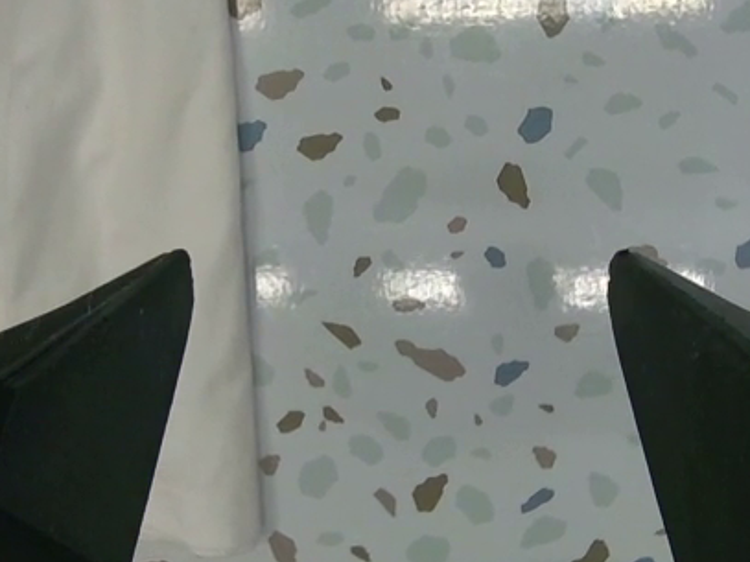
Operator: Does reaching the white cloth at (15,35) mean moving the hand left or right?
Robot: left
Operator: In the approach direction, what's the distance between the fingertips and the white cloth at (15,35)?
Robot: 16.9 centimeters
